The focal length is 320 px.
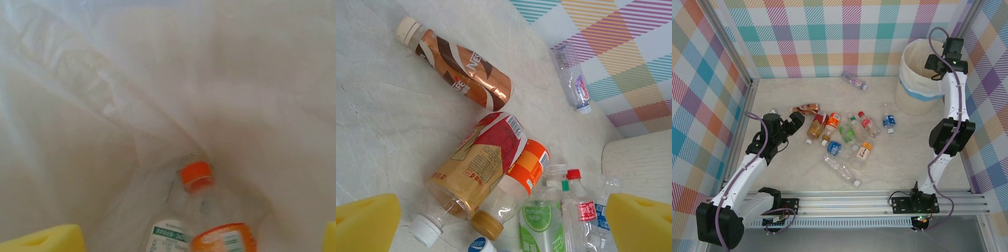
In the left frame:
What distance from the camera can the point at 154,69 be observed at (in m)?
0.22

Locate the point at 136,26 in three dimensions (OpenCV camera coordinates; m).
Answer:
(-0.018, -0.058, 0.186)

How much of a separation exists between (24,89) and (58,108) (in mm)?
28

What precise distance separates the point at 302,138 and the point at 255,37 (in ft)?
0.22

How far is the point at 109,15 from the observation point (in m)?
0.18

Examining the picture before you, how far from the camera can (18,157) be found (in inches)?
8.64

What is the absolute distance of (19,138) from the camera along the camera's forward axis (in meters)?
0.21

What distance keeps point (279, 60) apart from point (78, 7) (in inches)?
4.39

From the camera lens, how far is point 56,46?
18.9 centimetres

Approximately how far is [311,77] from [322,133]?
0.106 feet

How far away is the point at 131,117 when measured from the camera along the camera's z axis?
25.4 centimetres

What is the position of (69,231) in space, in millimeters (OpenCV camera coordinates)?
(-26, 28, 88)

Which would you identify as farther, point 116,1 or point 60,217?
point 60,217

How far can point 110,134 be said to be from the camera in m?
0.26

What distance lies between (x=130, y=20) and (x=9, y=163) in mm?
124

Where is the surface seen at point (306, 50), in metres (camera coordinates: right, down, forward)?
(0.068, -0.037, 0.149)

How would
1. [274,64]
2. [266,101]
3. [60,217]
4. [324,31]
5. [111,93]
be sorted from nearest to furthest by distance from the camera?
[324,31]
[274,64]
[266,101]
[111,93]
[60,217]

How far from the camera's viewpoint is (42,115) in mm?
218

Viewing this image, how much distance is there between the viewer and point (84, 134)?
0.25 metres

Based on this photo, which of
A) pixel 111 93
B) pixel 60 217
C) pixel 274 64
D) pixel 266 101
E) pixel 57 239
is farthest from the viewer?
pixel 60 217

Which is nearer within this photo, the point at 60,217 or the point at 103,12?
the point at 103,12

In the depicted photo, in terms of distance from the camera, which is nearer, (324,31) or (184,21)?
(324,31)

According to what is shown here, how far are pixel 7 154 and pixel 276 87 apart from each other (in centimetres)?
17.5
